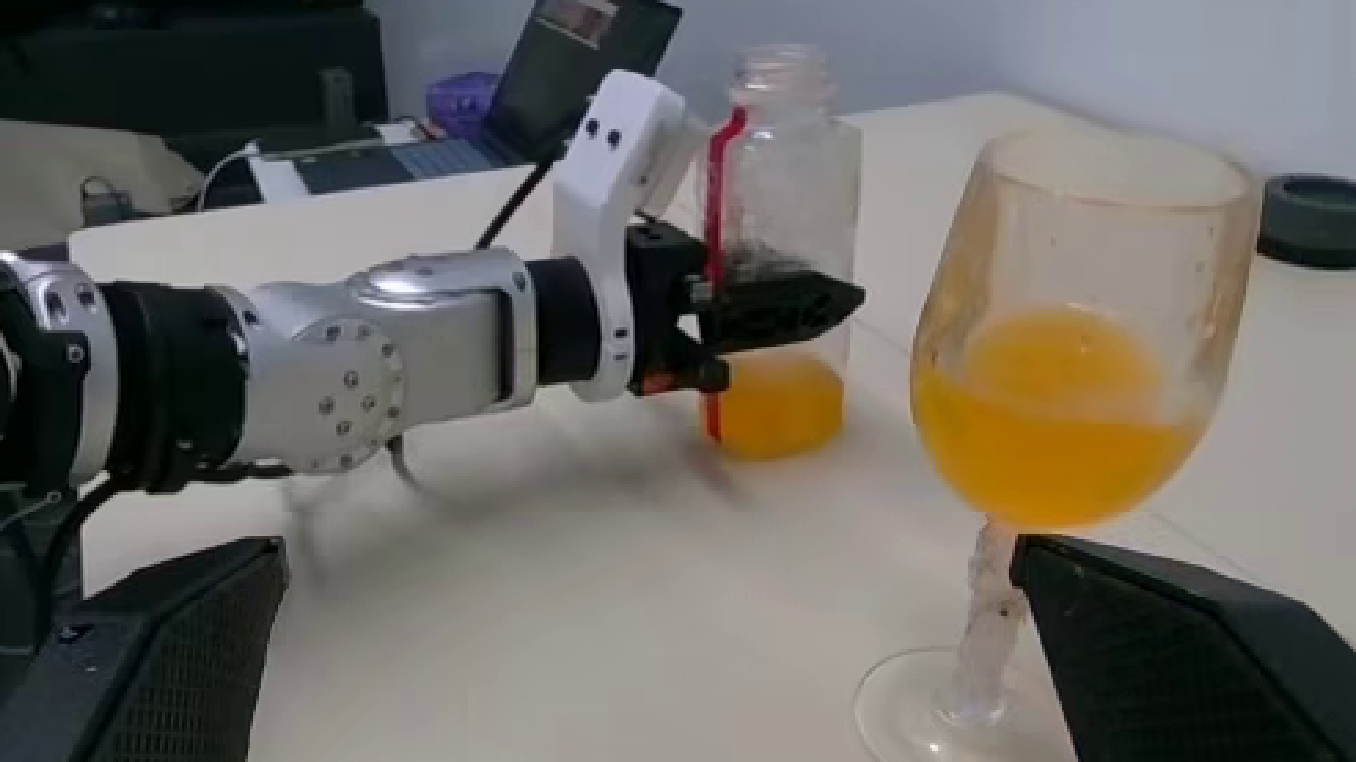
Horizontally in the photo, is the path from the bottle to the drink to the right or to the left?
right
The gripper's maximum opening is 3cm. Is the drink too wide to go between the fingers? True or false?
true
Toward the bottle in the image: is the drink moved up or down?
up
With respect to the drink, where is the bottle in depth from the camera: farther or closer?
farther
